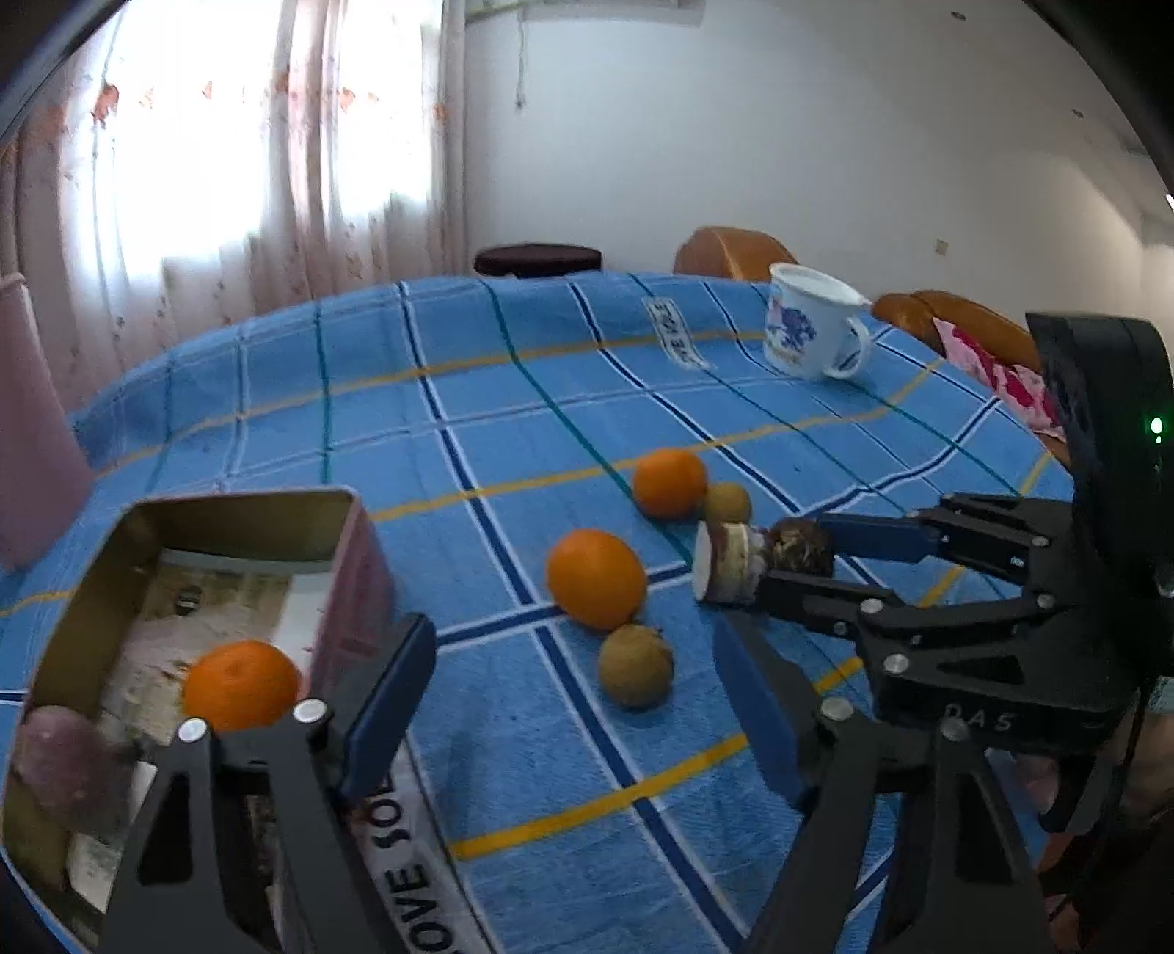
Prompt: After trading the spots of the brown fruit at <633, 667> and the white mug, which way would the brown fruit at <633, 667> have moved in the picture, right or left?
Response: right

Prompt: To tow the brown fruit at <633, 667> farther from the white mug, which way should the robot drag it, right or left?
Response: left

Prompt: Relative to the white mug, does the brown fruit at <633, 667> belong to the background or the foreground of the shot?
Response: the foreground

